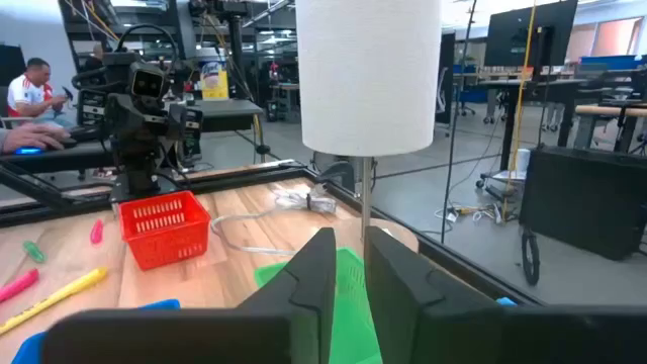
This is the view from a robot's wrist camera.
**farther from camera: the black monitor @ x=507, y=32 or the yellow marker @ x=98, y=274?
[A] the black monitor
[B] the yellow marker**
A

